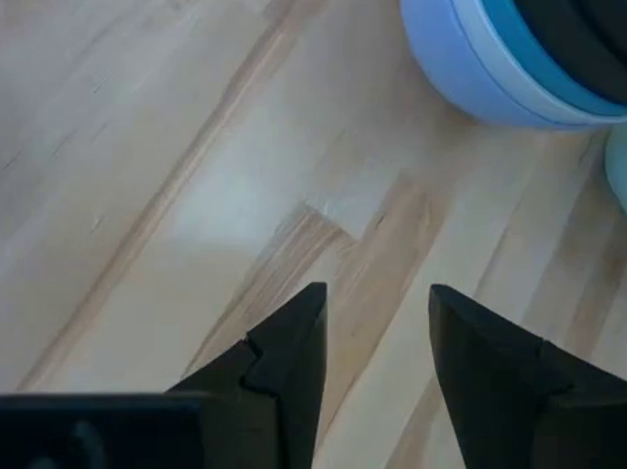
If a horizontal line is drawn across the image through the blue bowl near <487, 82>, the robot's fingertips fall below it.
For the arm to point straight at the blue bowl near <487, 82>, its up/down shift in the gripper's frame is 4.8 centimeters up.
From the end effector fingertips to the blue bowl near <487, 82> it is 13.3 centimeters.
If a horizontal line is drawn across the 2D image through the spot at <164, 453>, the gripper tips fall above it.
